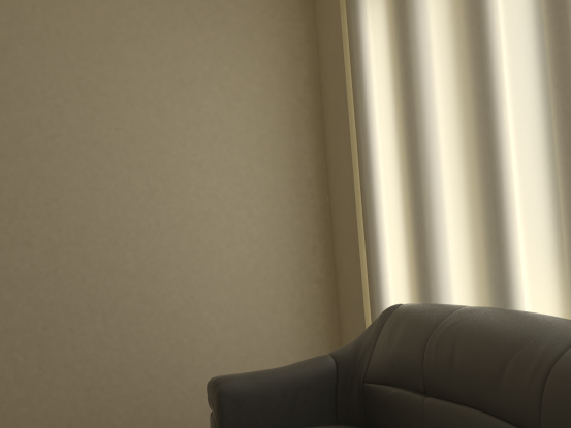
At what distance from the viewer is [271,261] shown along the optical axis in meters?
5.03

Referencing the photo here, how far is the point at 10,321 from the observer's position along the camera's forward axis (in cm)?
454

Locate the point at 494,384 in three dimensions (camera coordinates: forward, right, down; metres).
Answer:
(2.96, 0.66, 0.53)

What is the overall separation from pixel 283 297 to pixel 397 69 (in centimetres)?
149

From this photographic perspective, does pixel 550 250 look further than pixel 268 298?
No

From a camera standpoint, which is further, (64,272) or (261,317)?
(261,317)

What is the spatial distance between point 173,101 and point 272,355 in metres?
1.47

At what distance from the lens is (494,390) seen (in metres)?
2.95

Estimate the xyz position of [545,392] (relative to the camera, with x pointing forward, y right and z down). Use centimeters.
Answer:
(271, 75, 51)

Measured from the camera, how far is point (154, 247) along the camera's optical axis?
4796mm

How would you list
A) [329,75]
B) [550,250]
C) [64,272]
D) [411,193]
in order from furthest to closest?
[329,75] → [64,272] → [411,193] → [550,250]

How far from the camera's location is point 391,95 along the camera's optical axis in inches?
170

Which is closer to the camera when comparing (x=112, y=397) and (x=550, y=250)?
(x=550, y=250)

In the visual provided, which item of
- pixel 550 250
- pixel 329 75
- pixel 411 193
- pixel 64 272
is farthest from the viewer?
pixel 329 75

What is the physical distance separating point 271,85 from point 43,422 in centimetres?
212

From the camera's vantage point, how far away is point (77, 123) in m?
4.65

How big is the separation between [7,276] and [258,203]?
4.48 feet

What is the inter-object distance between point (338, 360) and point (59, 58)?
2.09 m

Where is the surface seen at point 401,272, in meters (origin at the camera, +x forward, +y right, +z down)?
(4.38, 0.55, 0.28)

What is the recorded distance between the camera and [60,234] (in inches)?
182

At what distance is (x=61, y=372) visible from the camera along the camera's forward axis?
4.63 meters

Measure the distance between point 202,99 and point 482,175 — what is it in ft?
5.91

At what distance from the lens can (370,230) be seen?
15.2ft
